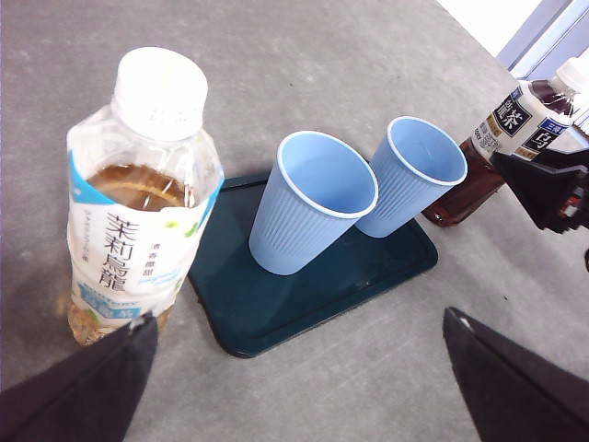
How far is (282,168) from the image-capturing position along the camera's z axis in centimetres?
29.0

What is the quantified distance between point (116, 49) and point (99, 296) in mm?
347

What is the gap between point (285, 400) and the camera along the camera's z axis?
0.313 meters

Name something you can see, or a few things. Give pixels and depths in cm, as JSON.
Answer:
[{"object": "cups", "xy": [308, 203], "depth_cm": 28.3}, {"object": "tray", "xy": [276, 313], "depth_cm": 34.6}]

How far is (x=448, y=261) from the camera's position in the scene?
18.77 inches

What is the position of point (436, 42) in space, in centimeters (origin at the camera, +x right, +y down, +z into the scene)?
(27.1, -35.9, 84.2)

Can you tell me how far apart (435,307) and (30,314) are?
0.350m

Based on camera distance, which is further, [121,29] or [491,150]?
[121,29]

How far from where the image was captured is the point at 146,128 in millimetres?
148

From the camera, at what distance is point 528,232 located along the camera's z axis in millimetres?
577

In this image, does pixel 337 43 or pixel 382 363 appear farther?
pixel 337 43

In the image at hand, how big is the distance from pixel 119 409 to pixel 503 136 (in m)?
0.391

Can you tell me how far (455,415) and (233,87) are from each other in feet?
1.364

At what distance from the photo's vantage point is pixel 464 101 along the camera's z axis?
734 millimetres

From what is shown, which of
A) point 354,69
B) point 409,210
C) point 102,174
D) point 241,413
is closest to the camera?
point 102,174

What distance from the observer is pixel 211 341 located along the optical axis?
0.316 m

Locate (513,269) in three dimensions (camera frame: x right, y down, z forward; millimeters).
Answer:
(261, 58, 516)

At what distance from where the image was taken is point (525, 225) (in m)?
0.585
